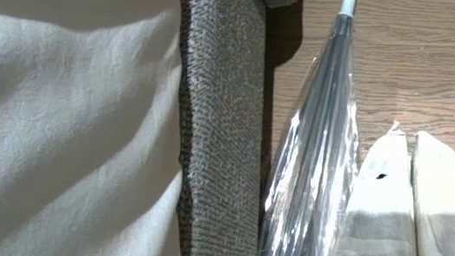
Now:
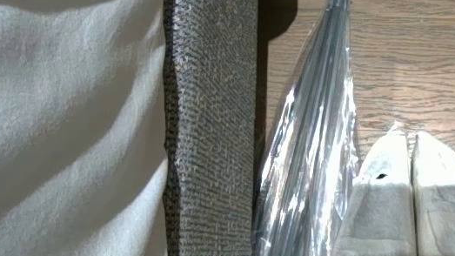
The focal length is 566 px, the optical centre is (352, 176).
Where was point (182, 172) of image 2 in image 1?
[194, 185]
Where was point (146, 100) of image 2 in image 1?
[164, 114]
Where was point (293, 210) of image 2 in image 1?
[298, 230]
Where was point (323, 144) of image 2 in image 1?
[327, 167]
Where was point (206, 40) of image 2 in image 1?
[218, 62]
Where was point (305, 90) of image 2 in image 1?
[310, 114]
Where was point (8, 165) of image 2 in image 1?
[47, 163]
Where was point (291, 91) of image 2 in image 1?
[296, 115]
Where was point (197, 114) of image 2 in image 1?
[208, 131]
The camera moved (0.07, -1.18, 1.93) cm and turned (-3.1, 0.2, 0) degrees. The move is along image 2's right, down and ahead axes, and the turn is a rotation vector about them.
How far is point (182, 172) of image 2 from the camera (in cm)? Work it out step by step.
In image 1: (194, 185)
Lens distortion: small
With the camera's turn undone = (194, 185) rotated by (3.1, -0.2, 0) degrees = (192, 154)
Disparity in y = 154 - 172 = -18 px
Pixels from centre = 154 - 176 = -22 px
Depth = (focal length * move down - pixels from centre * move ahead) / disparity = (566 * (-1.18) - (-22) * 1.93) / (-18) = (-667.88 - (-42.46)) / (-18) = -625.42 / (-18) = 34.7 cm
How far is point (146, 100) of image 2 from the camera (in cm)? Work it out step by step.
In image 1: (164, 114)
Lens distortion: small
With the camera's turn undone = (164, 114) rotated by (3.1, -0.2, 0) degrees = (160, 83)
Disparity in y = 83 - 100 = -17 px
Pixels from centre = 83 - 176 = -93 px
Depth = (focal length * move down - pixels from centre * move ahead) / disparity = (566 * (-1.18) - (-93) * 1.93) / (-17) = (-667.88 - (-179.49)) / (-17) = -488.39 / (-17) = 28.7 cm
